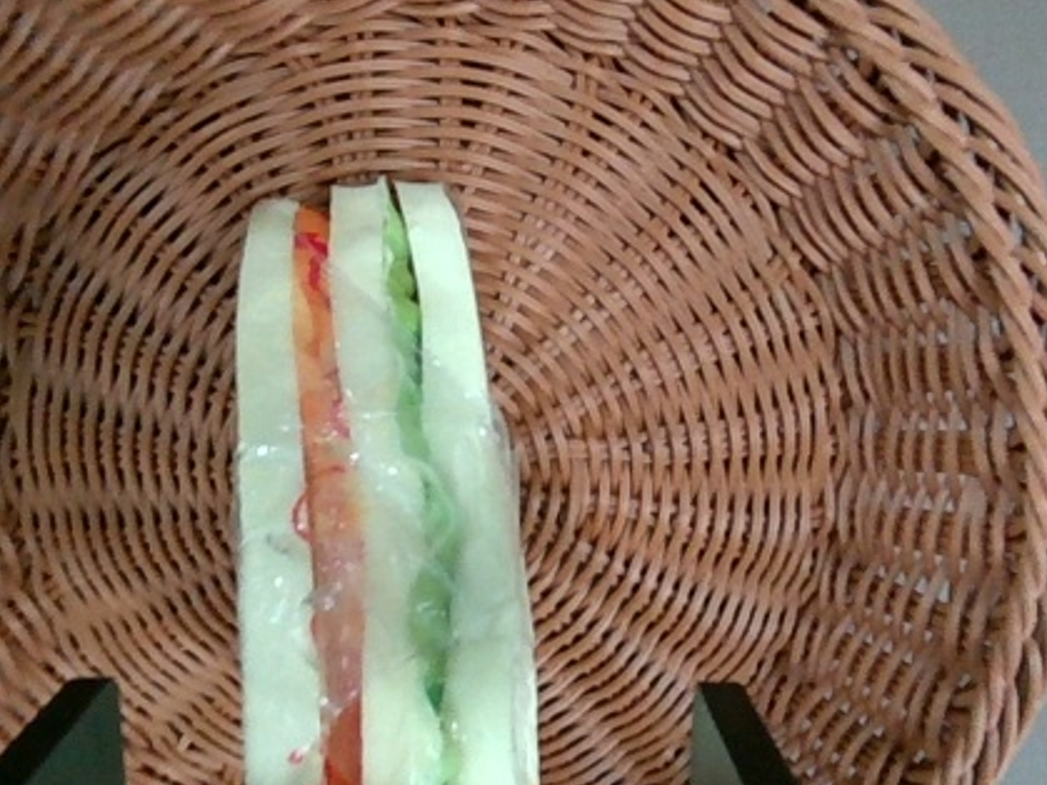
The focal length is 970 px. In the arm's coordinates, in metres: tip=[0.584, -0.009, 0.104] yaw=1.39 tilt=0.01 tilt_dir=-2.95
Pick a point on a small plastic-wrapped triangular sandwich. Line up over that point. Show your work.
Small plastic-wrapped triangular sandwich: at (383, 601)
Where the gripper would land: (414, 695)
Error right in the image ≈ -0.005 m
Error up in the image ≈ 0.016 m
Image right, in the arm's axes = (cos(yaw), sin(yaw)) = (cos(1.39), sin(1.39)) = (0.180, 0.984)
Image up, in the arm's axes = (-sin(yaw), cos(yaw)) = (-0.984, 0.180)
Move = error right * image right + error up * image up = -0.005 * (0.180, 0.984) + 0.016 * (-0.984, 0.180) = (-0.017, -0.002) m
Target = tip + move = (0.584, -0.009) + (-0.017, -0.002) = (0.567, -0.011) m
Length of the move = sqrt((-0.017)^2 + (-0.002)^2) = 0.017 m
Lined up to begin with (within 0.02 m)? 0.017 < 0.02, so yes
